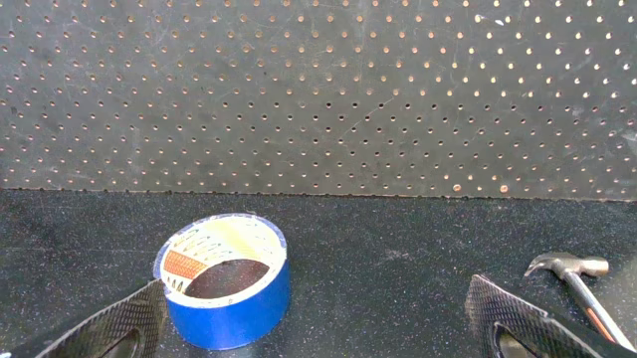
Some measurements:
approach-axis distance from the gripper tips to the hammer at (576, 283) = 4.4 inches
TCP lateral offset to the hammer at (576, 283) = 7.7 inches right
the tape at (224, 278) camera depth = 10.8 inches
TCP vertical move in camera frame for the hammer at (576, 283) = down
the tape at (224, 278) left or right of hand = left
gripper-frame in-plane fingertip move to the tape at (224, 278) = 3.2 inches left, then 5.0 inches down
